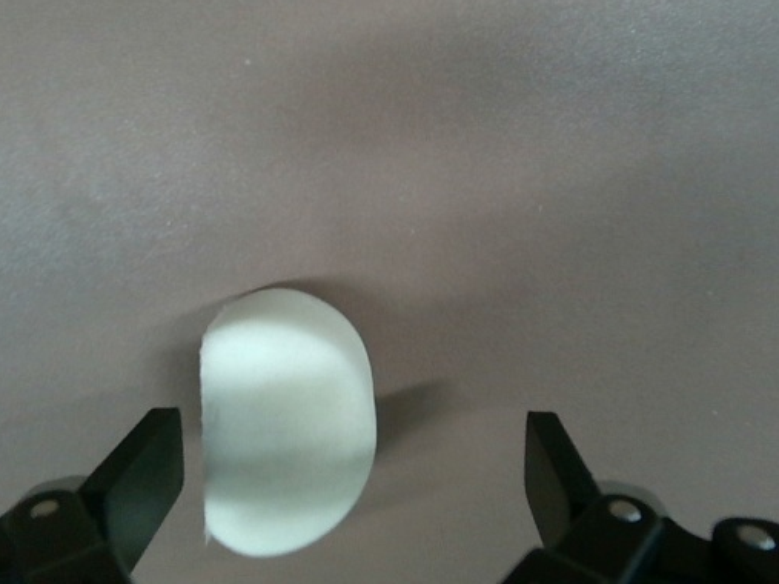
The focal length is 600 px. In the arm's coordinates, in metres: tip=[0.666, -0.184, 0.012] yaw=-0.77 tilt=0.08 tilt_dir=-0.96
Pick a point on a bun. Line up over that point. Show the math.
Bun: at (288, 424)
Where the gripper would land: (353, 446)
Offset right in the image ≈ -0.015 m
Offset up in the image ≈ 0.016 m
Image right, in the arm's axes = (cos(yaw), sin(yaw)) = (cos(-0.77), sin(-0.77)) = (0.718, -0.696)
Image up, in the arm's axes = (-sin(yaw), cos(yaw)) = (0.696, 0.718)
Move = offset right × image right + offset up × image up = -0.015 × (0.718, -0.696) + 0.016 × (0.696, 0.718) = (0.000, 0.022) m
Target = tip + move = (0.666, -0.184) + (0.000, 0.022) = (0.666, -0.162) m
Distance to move = √(0.000² + 0.022²) = 0.022 m
Already lined up (within 0.02 m)? 0.022 ≥ 0.02, so no
